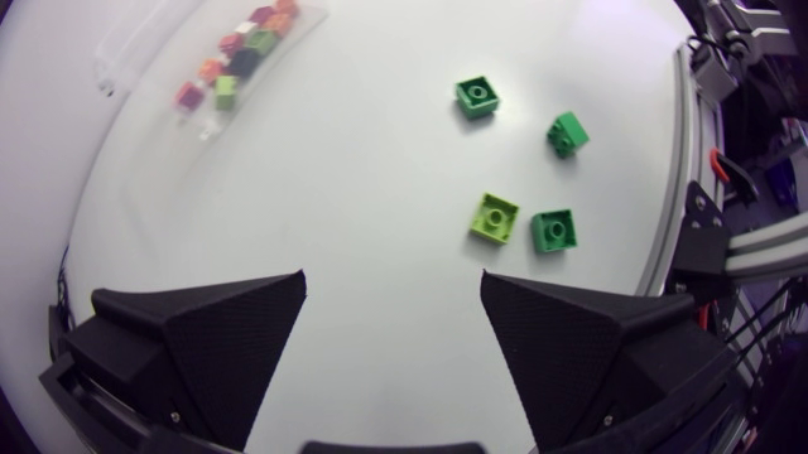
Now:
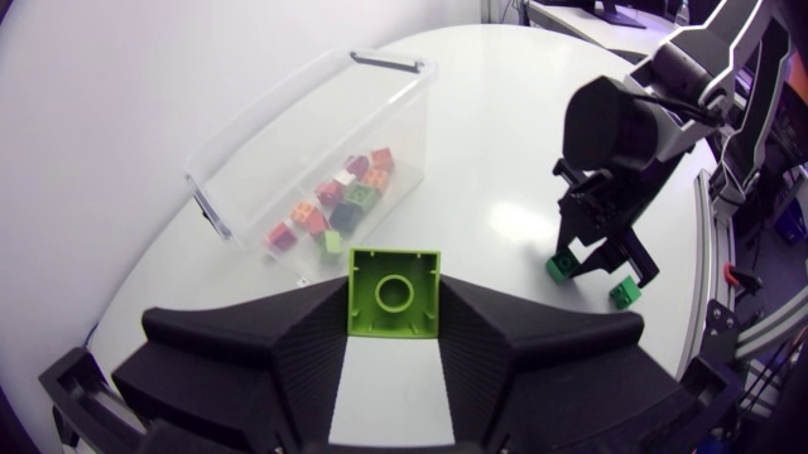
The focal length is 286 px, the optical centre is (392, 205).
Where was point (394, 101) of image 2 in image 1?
out of view
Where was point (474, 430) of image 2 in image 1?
on the gripper
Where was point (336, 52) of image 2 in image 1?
out of view
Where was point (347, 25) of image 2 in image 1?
out of view
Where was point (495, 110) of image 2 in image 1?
out of view
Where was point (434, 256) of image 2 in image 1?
moved
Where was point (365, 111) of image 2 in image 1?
out of view
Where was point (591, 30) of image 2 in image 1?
out of view
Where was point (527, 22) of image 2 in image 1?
out of view
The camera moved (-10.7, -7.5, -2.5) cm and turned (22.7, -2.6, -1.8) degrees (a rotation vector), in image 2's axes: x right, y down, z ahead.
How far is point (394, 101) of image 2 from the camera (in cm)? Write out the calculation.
Same point in image 1: out of view, so can't triangulate
Depth: about 25.3 cm
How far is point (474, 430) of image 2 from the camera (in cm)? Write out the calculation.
Same point in image 1: it moves with the camera, so can't triangulate
Depth: about 5.2 cm
